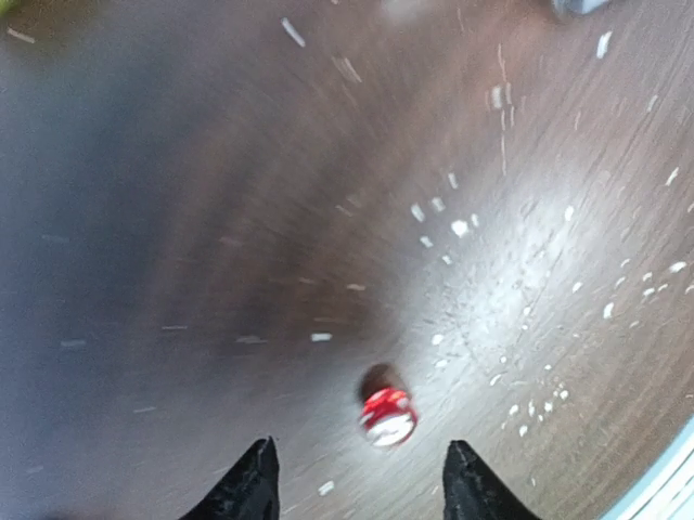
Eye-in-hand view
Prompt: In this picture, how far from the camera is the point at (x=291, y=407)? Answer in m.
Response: 0.137 m

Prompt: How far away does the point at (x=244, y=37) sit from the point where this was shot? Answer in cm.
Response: 11.2 cm

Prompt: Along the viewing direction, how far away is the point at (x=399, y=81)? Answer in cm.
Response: 11.5 cm

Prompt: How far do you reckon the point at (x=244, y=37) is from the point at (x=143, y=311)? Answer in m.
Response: 0.114 m

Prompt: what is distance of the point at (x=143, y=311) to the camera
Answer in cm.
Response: 13.1 cm

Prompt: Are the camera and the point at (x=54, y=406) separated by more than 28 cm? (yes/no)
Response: no

